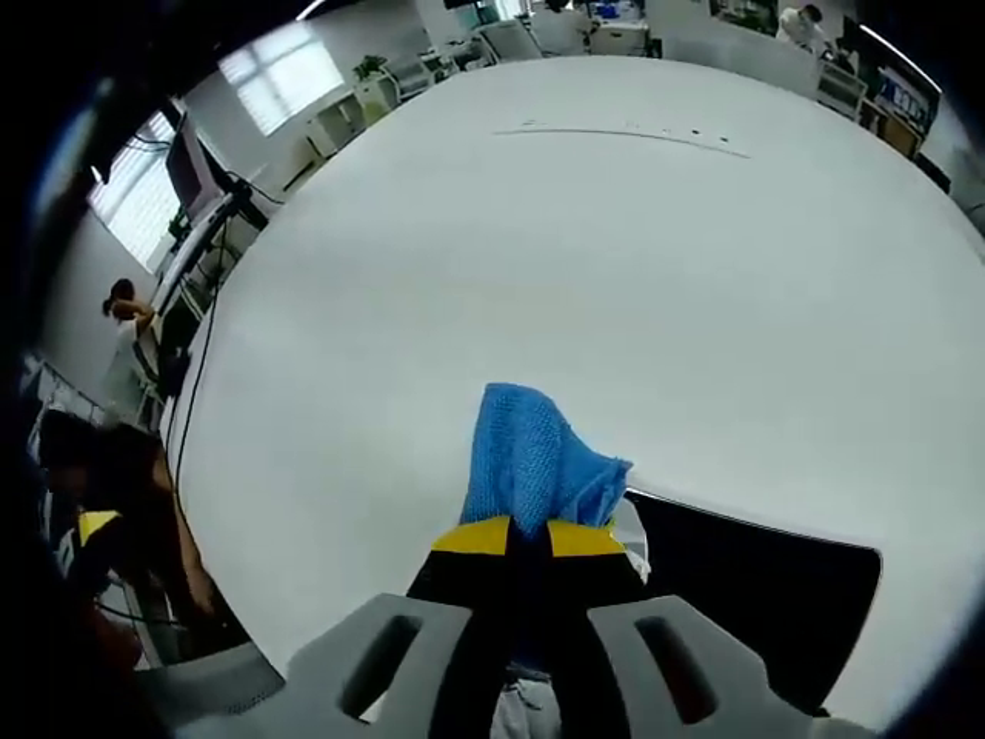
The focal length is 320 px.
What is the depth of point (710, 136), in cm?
24.2
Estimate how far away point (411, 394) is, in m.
0.180
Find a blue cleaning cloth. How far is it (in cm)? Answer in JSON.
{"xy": [534, 476], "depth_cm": 10.8}
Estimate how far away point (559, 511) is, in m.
0.106
